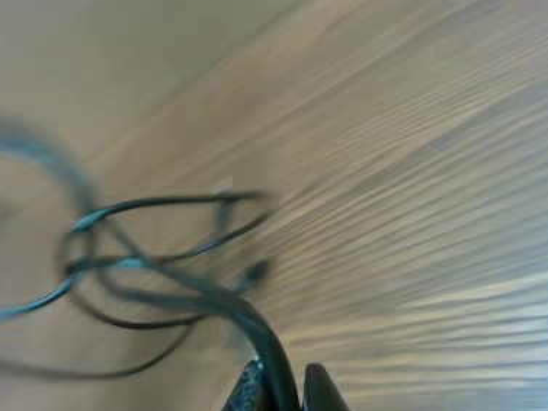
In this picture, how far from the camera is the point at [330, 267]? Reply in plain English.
Relative to the camera, the point at [330, 267] sits at a depth of 34.2 cm.
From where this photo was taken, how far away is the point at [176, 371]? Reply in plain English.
Seen from the camera, the point at [176, 371] lies at a depth of 41.8 cm.
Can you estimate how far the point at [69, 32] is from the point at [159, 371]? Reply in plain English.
The point at [159, 371] and the point at [69, 32] sit about 42.8 cm from each other.
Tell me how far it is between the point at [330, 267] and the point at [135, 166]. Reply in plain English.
Straight-line distance, the point at [330, 267] to the point at [135, 166]: 41.3 cm.
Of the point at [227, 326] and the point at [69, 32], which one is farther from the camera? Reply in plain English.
Of the point at [69, 32] and the point at [227, 326], the camera is farther from the point at [69, 32].
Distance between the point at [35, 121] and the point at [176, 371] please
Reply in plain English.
The point at [35, 121] and the point at [176, 371] are 51.5 cm apart.
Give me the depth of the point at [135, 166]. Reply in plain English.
The estimated depth of the point at [135, 166] from the camera is 66.8 cm.
